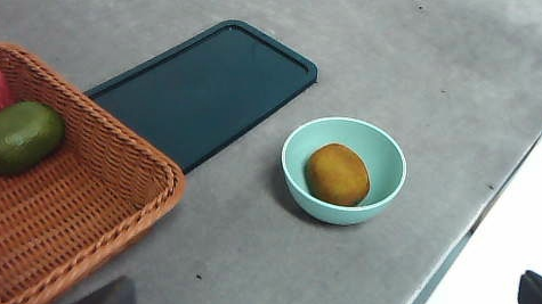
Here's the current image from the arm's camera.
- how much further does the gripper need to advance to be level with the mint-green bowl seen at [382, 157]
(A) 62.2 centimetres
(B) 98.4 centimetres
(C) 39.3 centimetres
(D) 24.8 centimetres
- C
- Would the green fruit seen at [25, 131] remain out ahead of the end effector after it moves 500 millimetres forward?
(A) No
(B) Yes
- A
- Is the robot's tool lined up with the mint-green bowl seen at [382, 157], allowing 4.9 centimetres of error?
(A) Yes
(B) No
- B
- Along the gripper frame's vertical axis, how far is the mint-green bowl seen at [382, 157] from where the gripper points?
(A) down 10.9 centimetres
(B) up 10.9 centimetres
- A
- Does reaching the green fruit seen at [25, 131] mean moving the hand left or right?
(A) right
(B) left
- B
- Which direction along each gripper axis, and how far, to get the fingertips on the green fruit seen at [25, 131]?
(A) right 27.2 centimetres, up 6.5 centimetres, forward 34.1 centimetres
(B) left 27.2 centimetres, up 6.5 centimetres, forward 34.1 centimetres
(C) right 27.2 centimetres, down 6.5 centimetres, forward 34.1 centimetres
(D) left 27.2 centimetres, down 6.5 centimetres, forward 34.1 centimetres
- D
